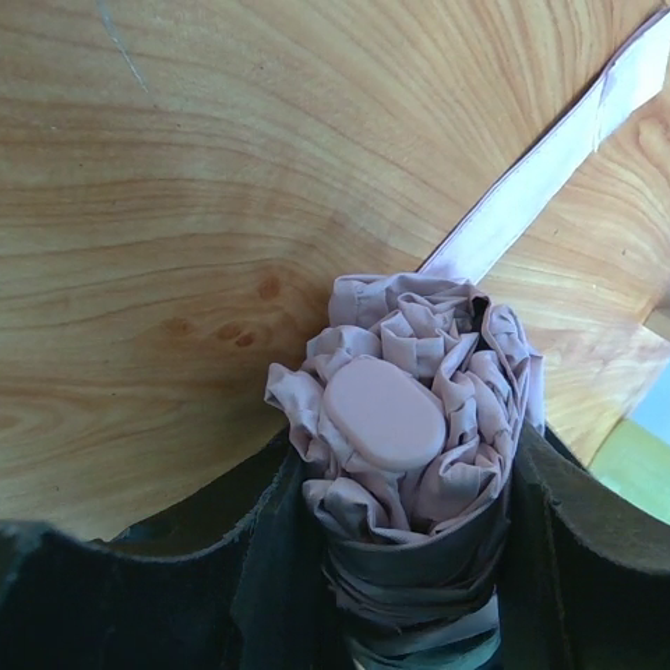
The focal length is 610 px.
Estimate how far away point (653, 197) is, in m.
0.274
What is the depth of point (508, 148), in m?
0.150
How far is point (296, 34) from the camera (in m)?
0.086
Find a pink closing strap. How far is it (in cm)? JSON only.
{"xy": [552, 154], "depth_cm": 16.8}
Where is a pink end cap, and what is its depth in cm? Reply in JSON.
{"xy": [381, 412], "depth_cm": 10.5}
